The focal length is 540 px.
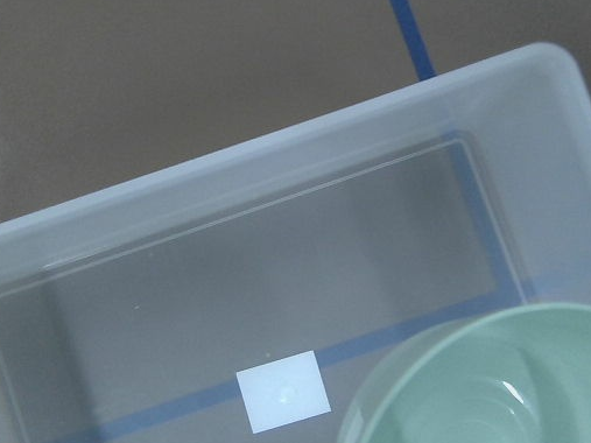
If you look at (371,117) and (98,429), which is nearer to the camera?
(371,117)

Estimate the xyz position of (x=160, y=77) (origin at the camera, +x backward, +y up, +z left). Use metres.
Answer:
(-0.313, 0.083, 0.078)

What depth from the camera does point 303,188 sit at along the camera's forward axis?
12.09 inches

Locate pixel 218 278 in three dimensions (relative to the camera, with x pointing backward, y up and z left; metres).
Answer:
(-0.306, -0.032, 0.043)

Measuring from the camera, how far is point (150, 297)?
30.6cm

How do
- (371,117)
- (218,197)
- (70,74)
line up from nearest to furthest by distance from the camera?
(371,117), (218,197), (70,74)

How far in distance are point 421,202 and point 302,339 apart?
103 millimetres

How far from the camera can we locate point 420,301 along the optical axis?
0.999ft

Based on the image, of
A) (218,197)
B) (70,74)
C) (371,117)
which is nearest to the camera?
(371,117)

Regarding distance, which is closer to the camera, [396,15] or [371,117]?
[371,117]

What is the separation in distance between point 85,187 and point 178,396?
12.9 cm

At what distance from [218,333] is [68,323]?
0.084 m

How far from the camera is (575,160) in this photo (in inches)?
8.81

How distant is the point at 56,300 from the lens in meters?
0.306

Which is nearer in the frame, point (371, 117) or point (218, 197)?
point (371, 117)

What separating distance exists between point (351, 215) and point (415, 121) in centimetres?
7.0

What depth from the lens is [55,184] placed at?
31.0cm

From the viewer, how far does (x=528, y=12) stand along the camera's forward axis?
1.031 ft

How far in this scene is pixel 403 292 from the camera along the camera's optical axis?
12.00 inches

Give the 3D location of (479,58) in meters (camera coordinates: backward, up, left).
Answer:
(-0.312, 0.094, -0.106)

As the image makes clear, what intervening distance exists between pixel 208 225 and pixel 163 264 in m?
0.033

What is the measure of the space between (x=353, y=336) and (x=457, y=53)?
0.173 m

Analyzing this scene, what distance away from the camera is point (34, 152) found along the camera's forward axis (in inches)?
12.23
